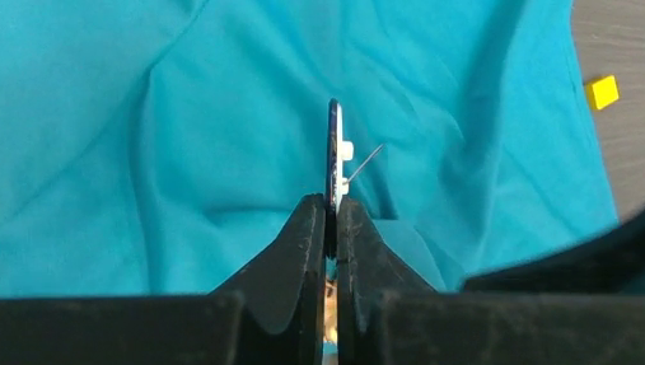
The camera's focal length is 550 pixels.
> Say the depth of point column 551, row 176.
The depth is 47.6 cm.
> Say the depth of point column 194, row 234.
The depth is 24.7 cm.
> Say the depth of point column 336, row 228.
The depth is 11.7 cm.
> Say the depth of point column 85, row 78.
The depth is 23.6 cm.
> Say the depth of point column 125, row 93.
The depth is 24.6 cm.
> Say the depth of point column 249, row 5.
The depth is 27.7 cm.
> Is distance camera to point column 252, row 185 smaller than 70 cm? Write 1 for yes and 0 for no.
1
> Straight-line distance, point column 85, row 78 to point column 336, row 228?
Approximately 16.7 cm.
